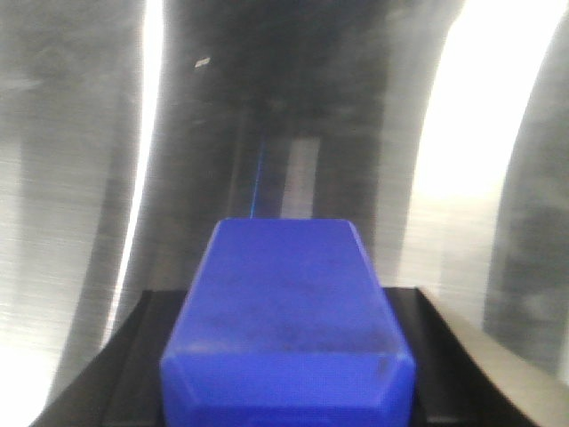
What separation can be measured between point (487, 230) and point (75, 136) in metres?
0.217

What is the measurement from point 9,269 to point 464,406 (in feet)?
0.740

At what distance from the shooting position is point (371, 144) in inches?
8.97

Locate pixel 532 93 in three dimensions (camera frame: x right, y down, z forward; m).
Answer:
(0.129, -0.055, 0.231)

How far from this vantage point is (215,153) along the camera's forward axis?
0.739 feet

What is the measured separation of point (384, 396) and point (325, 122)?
178 mm

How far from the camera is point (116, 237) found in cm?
22.5

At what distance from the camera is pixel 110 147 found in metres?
0.224

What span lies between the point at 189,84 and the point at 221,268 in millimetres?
152

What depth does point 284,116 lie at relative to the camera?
0.226 metres

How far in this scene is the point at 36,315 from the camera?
22.3cm

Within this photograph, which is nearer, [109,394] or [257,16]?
[109,394]

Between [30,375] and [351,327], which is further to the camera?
[30,375]

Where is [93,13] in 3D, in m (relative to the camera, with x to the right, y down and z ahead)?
(-0.096, -0.093, 0.223)

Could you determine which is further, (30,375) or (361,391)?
(30,375)

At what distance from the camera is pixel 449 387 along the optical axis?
3.07 inches

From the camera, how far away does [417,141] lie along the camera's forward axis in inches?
8.95

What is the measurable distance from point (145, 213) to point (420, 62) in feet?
0.529

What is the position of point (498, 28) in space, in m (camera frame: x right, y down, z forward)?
(0.111, -0.089, 0.230)

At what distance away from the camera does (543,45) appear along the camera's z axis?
0.756ft

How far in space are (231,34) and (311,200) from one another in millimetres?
94
